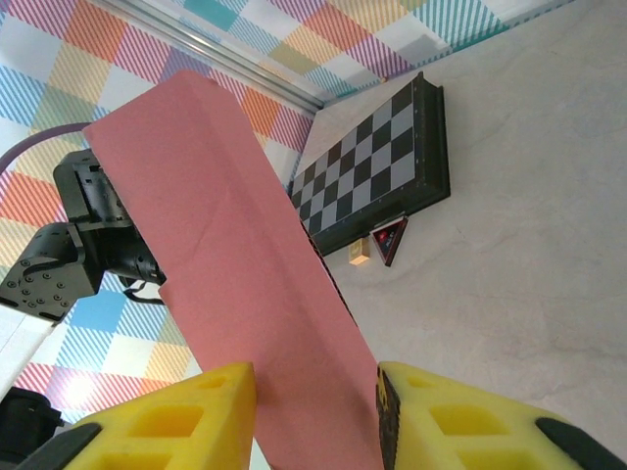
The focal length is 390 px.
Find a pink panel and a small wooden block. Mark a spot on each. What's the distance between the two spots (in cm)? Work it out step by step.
Pink panel: pixel (235, 255), depth ≈ 9.2 cm
Small wooden block: pixel (360, 255), depth ≈ 54.9 cm
Gap across the image ≈ 9.3 cm
Depth gap = 54.9 − 9.2 = 45.7 cm
Straight-line distance = √(gap across the image² + depth gap²) = √(9.3² + 45.7²) = 46.6 cm
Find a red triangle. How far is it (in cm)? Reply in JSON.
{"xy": [390, 240], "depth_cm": 51.3}
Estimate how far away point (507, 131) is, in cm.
41.3
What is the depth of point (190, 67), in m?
0.817
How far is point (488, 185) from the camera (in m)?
0.412
